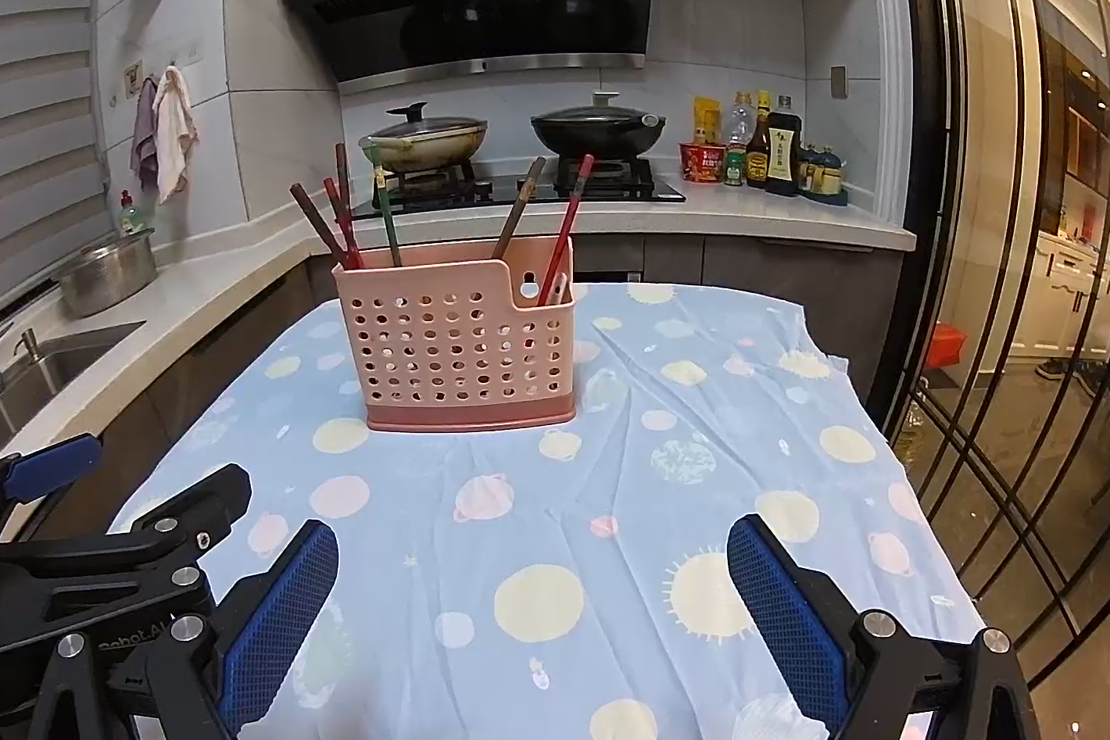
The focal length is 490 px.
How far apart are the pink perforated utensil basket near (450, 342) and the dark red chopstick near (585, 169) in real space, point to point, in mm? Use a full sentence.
In the real scene, the pink perforated utensil basket near (450, 342) and the dark red chopstick near (585, 169) are separated by 181 mm, point to point.

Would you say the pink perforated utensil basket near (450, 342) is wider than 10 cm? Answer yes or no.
Yes.

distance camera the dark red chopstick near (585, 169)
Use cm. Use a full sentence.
Relative to the camera, the dark red chopstick near (585, 169) sits at a depth of 37.3 cm.

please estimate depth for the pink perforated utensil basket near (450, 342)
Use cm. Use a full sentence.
From the lens, the pink perforated utensil basket near (450, 342) is about 36.9 cm away.

